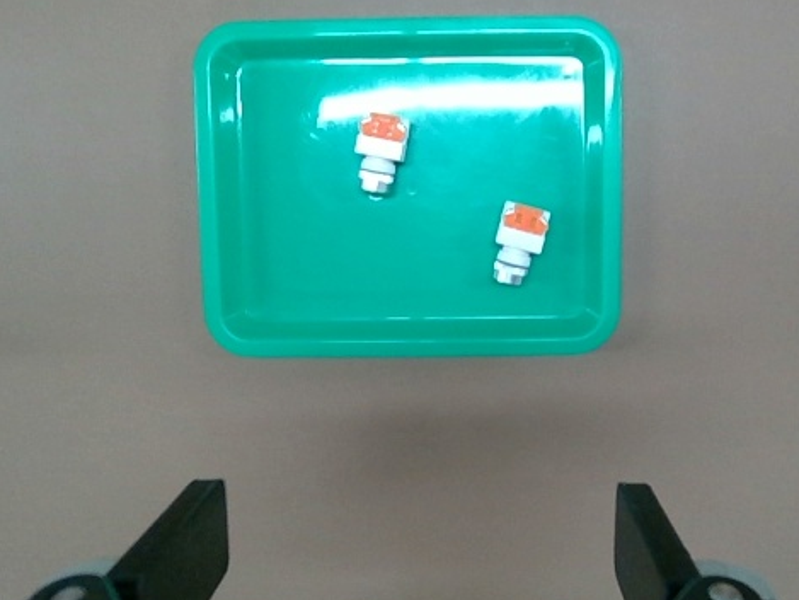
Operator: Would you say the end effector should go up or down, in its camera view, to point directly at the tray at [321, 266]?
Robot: Up
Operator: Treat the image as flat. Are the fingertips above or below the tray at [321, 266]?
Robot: Below
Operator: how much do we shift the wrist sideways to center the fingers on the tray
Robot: Left 110 millimetres
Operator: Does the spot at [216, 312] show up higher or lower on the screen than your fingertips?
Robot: Higher
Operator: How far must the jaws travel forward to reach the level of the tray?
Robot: Around 389 millimetres
